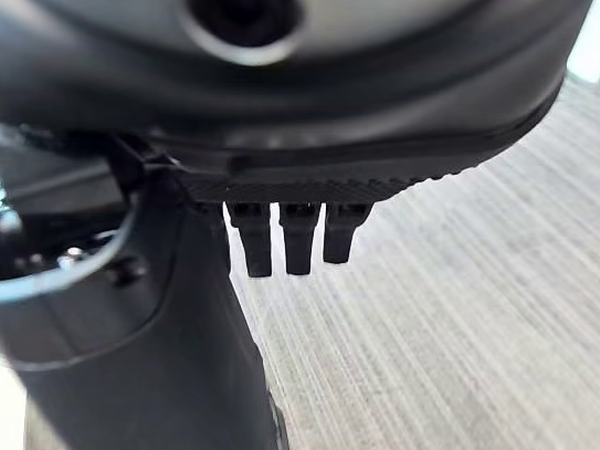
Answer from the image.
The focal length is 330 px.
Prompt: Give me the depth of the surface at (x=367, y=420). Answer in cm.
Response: 59 centimetres, roughly.

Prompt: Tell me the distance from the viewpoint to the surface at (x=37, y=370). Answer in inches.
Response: 2 inches, roughly.

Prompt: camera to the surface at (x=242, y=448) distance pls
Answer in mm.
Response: It's about 71 millimetres away.

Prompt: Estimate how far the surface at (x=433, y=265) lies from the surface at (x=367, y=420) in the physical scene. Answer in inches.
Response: Somewhere around 13 inches.

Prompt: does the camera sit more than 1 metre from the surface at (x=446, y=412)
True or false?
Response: false

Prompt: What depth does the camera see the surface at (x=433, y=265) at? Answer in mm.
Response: Roughly 692 millimetres from the viewpoint.

